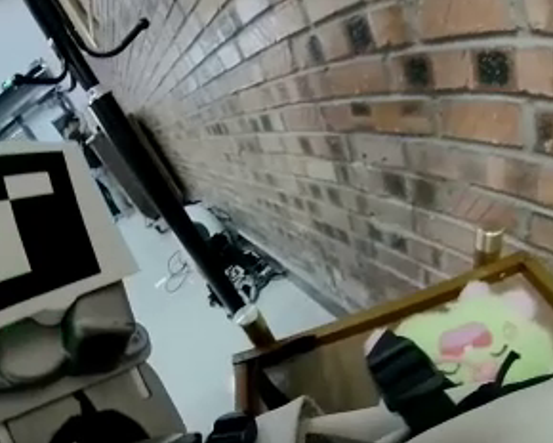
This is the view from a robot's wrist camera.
Prompt: Tell me how far it is between the spot at (105, 235) and the spot at (151, 232).
[A] 1.47 m [B] 2.88 m
Response: [B]

Prompt: does the spot at (225, 321) sit closer to the lens than the spot at (147, 117) does
[A] Yes [B] No
Response: [A]

Prompt: How far is the spot at (225, 321) from the spot at (147, 117)?
[A] 2.87 m [B] 0.90 m [C] 1.61 m
Response: [C]

Prompt: Tell me the distance from the viewpoint to the spot at (103, 251).
[A] 0.10 m [B] 0.19 m [C] 0.05 m [D] 0.35 m
Response: [A]

Prompt: From the camera's viewpoint, is the spot at (151, 232) closer in than the spot at (105, 235)?
[A] No [B] Yes
Response: [A]

Prompt: How far does the camera sit from the spot at (378, 369)?
[A] 0.11 m [B] 0.16 m
Response: [B]

Prompt: Can you tell how far the spot at (149, 126) is from the camera?
[A] 2.22 m [B] 1.47 m [C] 0.97 m
Response: [A]

